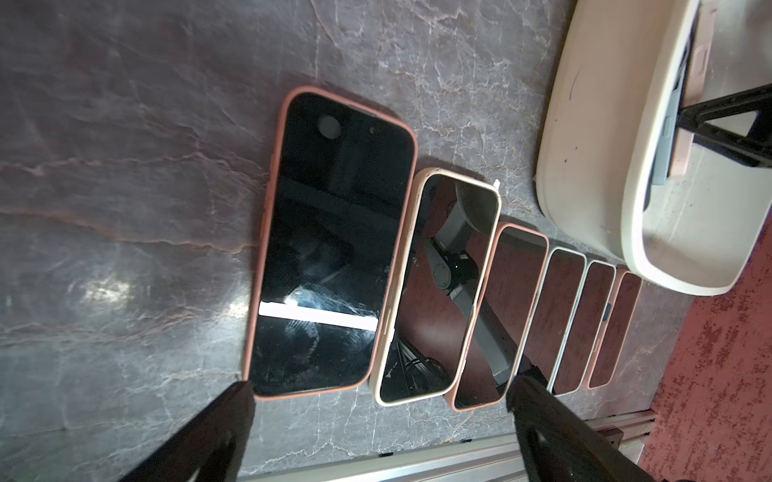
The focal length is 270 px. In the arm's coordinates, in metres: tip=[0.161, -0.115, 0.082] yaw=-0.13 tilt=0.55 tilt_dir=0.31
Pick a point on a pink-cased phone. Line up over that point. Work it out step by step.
Pink-cased phone: at (306, 89)
Going straight down, the gripper lands at: (325, 309)
Error right in the picture ≈ -0.003 m
Error up in the picture ≈ 0.103 m
Picture right, in the arm's axes = (cos(yaw), sin(yaw)) = (cos(-0.13), sin(-0.13)) = (0.992, -0.130)
Picture up, in the arm's axes = (-sin(yaw), cos(yaw)) = (0.130, 0.992)
Move = error right * picture right + error up * picture up = -0.003 * (0.992, -0.130) + 0.103 * (0.130, 0.992) = (0.010, 0.103) m
Target = tip + move = (0.161, -0.115) + (0.010, 0.103) = (0.171, -0.012) m
Length of the move = sqrt(0.010^2 + 0.103^2) = 0.103 m
Lined up before moving (within 0.02 m)? 0.103 >= 0.02, so no
